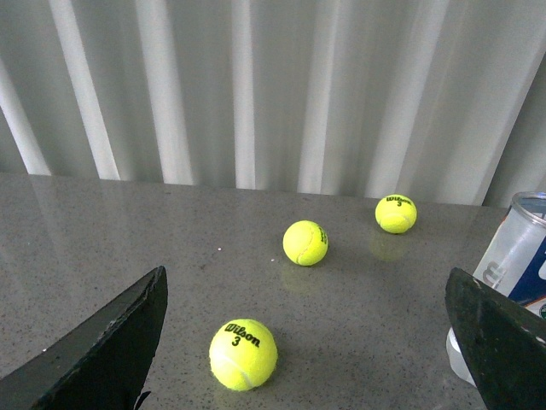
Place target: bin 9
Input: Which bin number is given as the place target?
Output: Bin 9
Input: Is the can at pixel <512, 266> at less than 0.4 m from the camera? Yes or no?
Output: Yes
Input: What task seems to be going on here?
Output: Picking up tennis balls
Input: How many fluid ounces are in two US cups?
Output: Two US cups hold 16 US fluid ounces.
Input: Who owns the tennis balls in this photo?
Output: The photo can't show who owns the tennis balls.
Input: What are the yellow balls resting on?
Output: The yellow balls are resting on a dark speckled surface.
